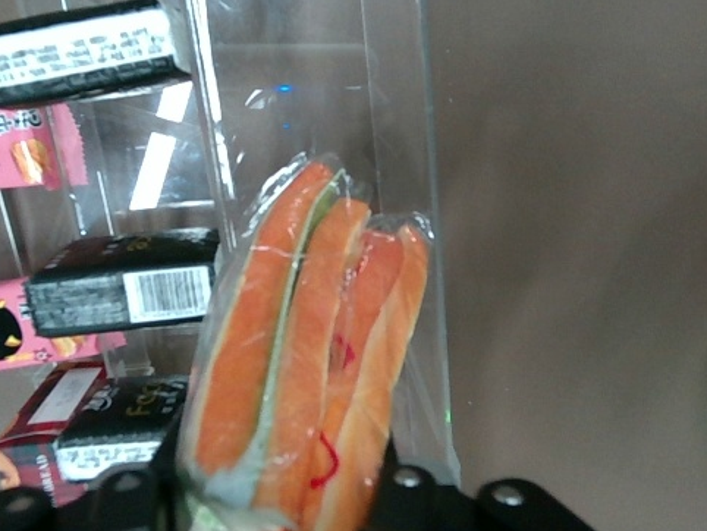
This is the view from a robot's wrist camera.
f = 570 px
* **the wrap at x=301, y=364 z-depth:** 13.4cm.
